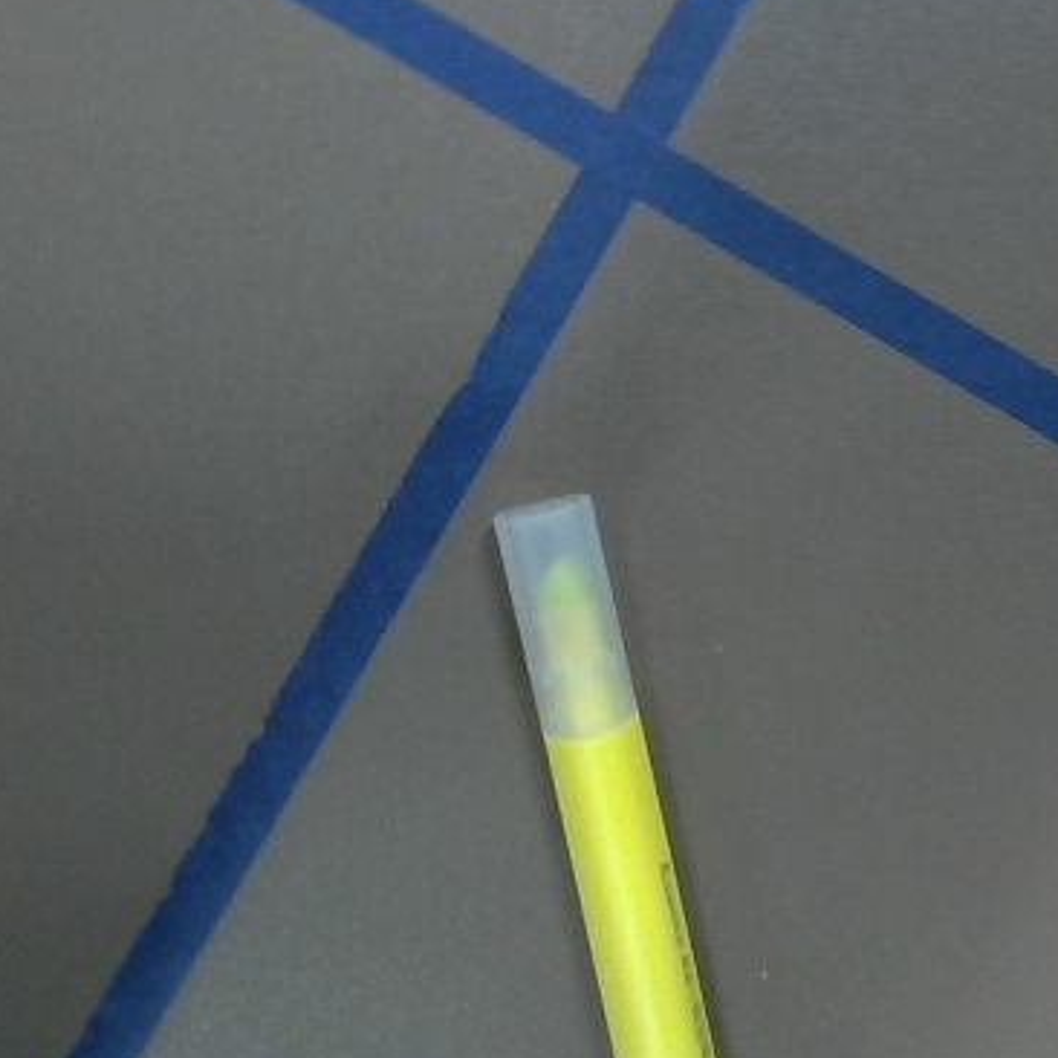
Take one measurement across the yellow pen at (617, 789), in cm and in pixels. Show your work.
Actual span ≈ 1.6 cm
Endpoints: (557, 803), (655, 781)
Apparent span = √((655 - 557)² + (803 - 781)²) = 100 px
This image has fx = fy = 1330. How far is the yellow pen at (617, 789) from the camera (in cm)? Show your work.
Distance = focal length · actual span / apparent span = 1330 · 1.6 / 100 = 21.3 cm
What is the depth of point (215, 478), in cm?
21.0
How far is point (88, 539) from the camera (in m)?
0.209
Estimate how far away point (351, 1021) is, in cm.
21.5
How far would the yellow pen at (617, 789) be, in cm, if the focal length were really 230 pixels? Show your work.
Distance = focal length · actual span / apparent span = 230 · 1.6 / 100 = 3.7 cm
